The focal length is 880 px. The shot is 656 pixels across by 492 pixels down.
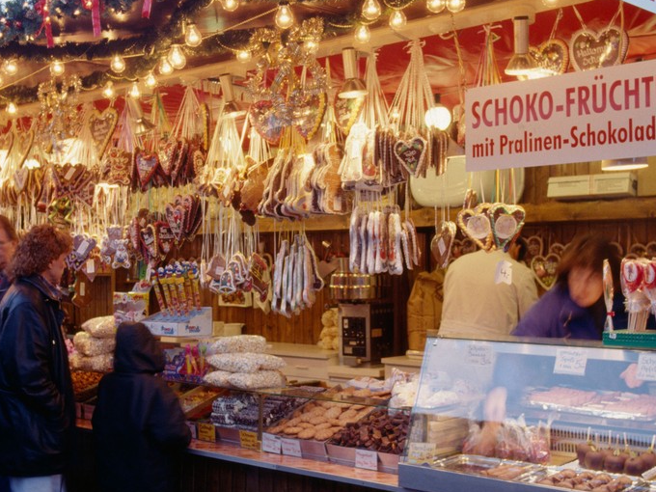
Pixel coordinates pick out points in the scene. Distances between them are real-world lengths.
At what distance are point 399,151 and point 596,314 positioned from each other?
5.02ft

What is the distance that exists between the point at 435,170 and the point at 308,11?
1078 millimetres

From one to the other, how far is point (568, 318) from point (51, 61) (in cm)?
355

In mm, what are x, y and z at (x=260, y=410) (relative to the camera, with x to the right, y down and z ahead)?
(-350, 858, 4583)

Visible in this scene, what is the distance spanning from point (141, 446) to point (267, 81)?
8.95 feet

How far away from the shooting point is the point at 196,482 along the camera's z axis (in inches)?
183

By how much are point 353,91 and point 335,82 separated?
64.4 inches

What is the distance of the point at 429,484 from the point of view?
3646mm

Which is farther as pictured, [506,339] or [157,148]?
[157,148]

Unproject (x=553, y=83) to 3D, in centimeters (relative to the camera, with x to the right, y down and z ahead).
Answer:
(90, -65, 359)

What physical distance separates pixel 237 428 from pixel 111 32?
2.35m

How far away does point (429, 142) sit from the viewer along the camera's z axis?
441 centimetres

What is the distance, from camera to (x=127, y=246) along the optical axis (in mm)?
5974

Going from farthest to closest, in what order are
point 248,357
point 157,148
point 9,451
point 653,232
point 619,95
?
point 653,232 > point 157,148 > point 248,357 > point 9,451 > point 619,95

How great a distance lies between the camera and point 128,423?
4283 mm

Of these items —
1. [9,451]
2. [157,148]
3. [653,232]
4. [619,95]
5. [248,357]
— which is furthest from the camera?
[653,232]

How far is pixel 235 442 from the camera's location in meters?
4.66

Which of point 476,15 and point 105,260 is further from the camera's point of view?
point 105,260

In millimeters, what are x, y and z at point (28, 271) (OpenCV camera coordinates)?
(-1457, 124, 4240)

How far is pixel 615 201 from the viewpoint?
24.5 feet

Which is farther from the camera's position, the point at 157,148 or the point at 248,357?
the point at 157,148

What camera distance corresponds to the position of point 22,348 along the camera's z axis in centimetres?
406

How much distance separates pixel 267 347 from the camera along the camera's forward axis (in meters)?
5.30
